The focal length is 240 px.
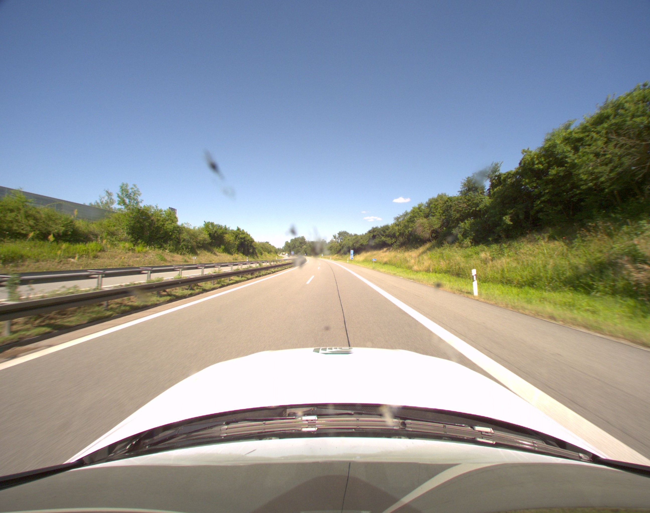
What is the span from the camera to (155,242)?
35638mm

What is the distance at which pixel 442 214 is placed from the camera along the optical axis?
92.9 ft

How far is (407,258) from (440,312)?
24.6 meters

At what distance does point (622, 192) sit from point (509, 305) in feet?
41.4

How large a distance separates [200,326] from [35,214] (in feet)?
90.3

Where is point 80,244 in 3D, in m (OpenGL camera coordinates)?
(-25.06, 1.01, -24.49)

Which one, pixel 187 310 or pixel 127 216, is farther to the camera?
pixel 127 216

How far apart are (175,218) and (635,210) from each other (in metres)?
50.4

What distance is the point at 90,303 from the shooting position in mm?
5879

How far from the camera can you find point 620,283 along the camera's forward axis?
7.67m

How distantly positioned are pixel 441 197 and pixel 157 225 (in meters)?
39.9

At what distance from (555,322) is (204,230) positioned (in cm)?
5793

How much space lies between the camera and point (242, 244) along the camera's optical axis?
74.6m

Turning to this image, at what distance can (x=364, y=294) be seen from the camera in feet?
32.7

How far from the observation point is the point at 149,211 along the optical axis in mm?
37020

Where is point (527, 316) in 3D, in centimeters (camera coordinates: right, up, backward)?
(474, -145, -582)

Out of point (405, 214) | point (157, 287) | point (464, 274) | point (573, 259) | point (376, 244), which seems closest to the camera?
point (157, 287)

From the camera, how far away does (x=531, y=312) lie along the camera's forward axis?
6.42m

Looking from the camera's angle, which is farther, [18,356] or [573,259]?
[573,259]

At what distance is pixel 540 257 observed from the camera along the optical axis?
1217 cm

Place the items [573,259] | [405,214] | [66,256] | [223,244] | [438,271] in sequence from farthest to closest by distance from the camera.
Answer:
1. [223,244]
2. [405,214]
3. [66,256]
4. [438,271]
5. [573,259]

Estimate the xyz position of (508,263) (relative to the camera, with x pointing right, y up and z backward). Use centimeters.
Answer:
(955, -45, -1300)

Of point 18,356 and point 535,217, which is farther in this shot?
point 535,217
